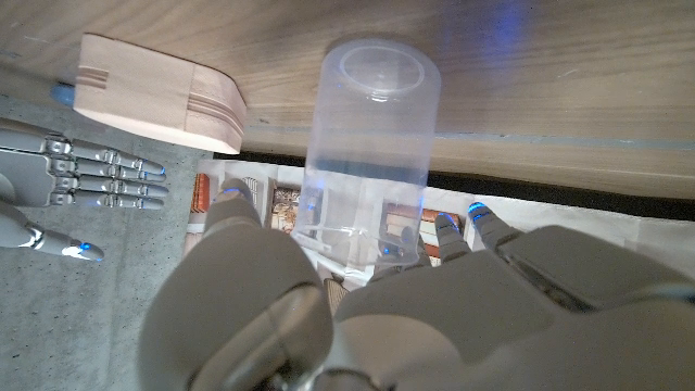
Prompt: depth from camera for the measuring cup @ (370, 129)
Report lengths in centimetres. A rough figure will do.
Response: Depth: 12 centimetres.

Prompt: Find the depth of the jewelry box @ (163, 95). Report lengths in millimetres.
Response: 172 millimetres, roughly.

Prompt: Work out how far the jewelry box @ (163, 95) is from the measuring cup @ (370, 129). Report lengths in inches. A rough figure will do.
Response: They're about 6 inches apart.

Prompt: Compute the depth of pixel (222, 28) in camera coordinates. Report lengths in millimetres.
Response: Looks like 130 millimetres.

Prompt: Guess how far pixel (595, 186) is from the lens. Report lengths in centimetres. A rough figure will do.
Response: 33 centimetres from the camera.

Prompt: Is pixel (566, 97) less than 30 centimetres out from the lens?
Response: yes

